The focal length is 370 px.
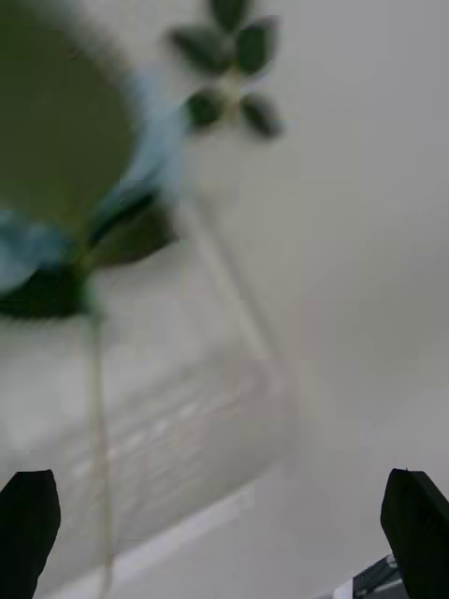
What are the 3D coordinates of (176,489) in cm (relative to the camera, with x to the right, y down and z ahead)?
(-4.2, 17.5, 33.6)

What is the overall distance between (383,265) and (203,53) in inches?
9.84

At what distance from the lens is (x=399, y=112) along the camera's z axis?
34.2 centimetres

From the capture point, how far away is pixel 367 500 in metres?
0.359

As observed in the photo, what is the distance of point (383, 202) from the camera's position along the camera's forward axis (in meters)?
0.345

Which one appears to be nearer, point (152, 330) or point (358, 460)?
point (152, 330)

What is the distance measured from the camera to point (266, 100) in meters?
0.327

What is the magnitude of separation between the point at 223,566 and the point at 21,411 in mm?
237

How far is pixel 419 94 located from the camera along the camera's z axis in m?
0.344

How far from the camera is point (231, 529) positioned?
345 millimetres

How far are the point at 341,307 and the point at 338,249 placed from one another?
5.5 cm

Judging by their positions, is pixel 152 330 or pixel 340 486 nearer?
pixel 152 330

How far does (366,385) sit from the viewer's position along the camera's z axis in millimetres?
352

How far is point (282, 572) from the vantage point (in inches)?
13.91

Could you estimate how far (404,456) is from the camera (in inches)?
14.23

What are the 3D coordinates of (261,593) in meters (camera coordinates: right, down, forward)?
(0.038, 0.286, 0.352)

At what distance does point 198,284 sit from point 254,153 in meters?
0.129

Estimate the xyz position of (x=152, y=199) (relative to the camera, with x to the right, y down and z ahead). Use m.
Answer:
(-0.053, -0.076, 0.277)

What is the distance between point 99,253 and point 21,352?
0.109 m

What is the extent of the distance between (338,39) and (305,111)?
0.073 meters
